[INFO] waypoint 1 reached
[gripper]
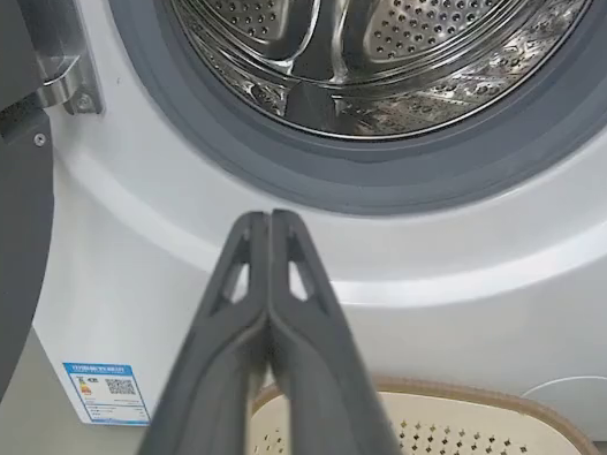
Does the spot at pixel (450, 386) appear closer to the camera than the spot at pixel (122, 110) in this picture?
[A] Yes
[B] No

[B]

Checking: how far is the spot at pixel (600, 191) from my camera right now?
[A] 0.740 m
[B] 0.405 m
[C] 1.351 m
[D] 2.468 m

[B]

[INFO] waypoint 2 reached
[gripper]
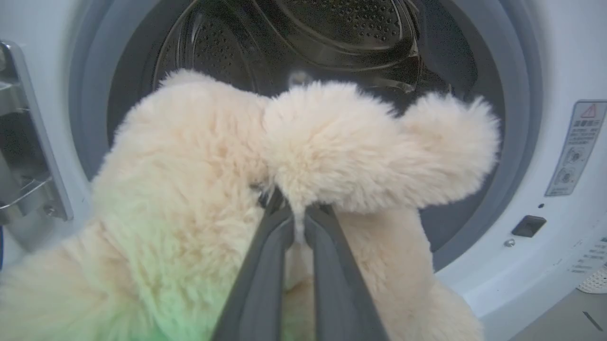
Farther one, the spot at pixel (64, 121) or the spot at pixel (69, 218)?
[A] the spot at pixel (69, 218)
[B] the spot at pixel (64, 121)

[A]

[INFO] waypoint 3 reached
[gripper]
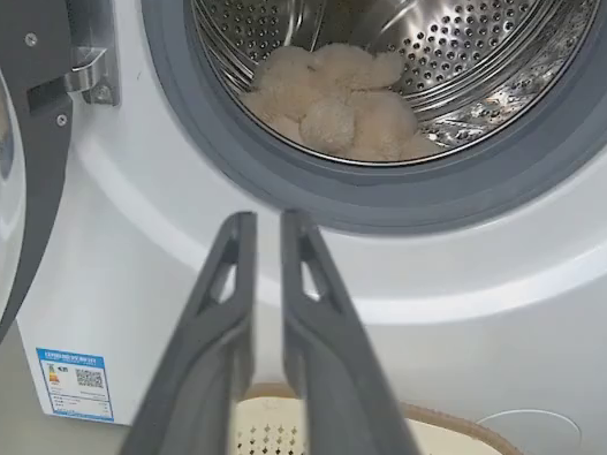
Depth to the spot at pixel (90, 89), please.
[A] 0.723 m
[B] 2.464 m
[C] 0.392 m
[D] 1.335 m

[C]

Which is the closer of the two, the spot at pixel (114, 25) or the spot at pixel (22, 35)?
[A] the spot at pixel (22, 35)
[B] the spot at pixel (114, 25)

[A]

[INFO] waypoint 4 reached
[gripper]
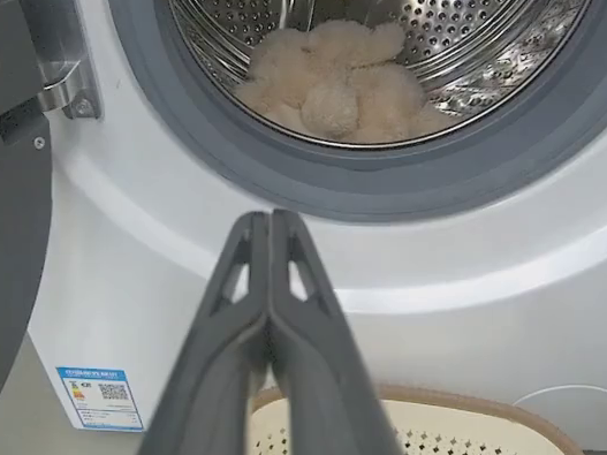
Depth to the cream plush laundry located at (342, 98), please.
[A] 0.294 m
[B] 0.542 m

[B]

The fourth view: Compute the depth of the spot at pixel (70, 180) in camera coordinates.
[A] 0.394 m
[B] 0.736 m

[A]

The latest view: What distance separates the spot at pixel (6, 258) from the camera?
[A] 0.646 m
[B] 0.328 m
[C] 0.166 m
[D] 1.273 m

[B]

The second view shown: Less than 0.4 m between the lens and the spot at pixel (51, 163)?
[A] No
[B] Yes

[B]

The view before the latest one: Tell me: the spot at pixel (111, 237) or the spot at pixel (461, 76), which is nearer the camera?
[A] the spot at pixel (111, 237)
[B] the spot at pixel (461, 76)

[A]

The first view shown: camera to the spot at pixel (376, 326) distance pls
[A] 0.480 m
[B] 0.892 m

[A]

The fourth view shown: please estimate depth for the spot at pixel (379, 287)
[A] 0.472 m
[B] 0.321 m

[A]

